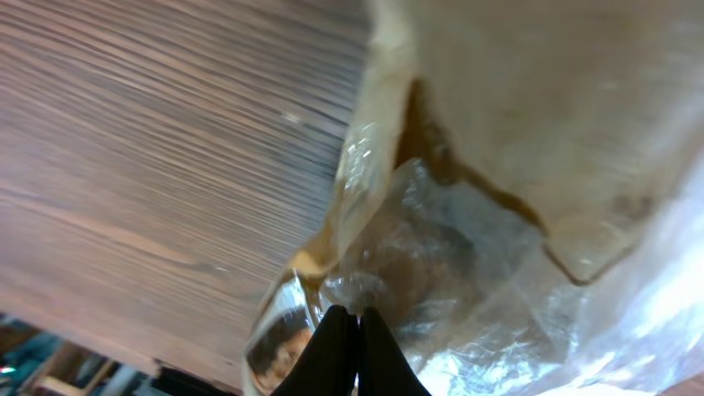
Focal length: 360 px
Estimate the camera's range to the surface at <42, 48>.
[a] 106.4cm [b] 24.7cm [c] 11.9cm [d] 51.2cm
[c] 11.9cm
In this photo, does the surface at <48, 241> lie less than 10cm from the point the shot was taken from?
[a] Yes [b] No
[b] No
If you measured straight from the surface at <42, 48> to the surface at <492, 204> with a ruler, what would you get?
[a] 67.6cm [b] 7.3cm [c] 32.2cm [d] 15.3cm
[d] 15.3cm
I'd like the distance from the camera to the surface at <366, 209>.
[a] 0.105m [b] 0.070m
[a] 0.105m
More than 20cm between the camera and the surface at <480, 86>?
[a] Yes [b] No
[b] No
